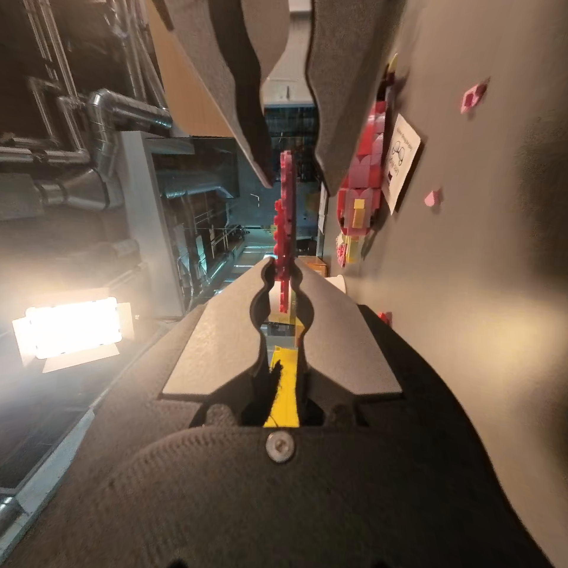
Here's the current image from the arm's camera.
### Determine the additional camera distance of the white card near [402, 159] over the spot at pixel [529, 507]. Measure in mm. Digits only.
86

